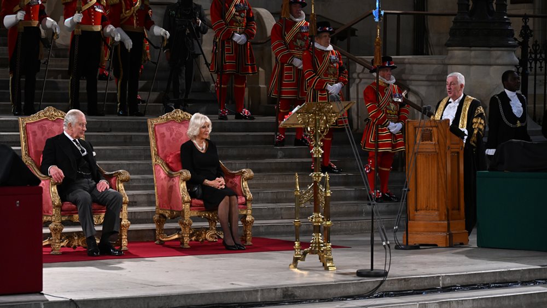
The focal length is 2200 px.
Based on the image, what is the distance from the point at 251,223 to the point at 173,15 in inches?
323

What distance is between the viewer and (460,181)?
66.6ft

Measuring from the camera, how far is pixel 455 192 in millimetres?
20250

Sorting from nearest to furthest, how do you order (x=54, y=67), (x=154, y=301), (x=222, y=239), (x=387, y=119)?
(x=154, y=301) → (x=222, y=239) → (x=387, y=119) → (x=54, y=67)

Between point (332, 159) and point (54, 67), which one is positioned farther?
point (54, 67)

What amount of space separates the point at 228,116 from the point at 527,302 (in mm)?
13096

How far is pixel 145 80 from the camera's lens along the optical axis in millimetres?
30984

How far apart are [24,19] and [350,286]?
421 inches

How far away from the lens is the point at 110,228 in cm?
1853

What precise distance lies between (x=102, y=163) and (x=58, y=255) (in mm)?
4102

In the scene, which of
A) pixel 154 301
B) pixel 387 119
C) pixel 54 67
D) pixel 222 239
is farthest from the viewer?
pixel 54 67

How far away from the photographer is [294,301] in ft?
49.7

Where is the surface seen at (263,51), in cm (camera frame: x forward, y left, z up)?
(3194, 15, 148)

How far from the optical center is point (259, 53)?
105ft

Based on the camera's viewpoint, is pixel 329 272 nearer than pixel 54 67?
Yes

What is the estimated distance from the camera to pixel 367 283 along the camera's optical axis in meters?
15.8

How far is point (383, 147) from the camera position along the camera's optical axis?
78.0 feet

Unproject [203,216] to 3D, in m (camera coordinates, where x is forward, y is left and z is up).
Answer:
(19.77, 0.63, -0.56)

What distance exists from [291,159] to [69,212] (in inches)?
277

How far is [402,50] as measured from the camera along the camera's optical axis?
3844 cm

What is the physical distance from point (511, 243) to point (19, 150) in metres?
5.55

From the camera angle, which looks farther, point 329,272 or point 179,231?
point 179,231

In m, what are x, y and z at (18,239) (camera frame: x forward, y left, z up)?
(14.54, 1.68, -0.57)
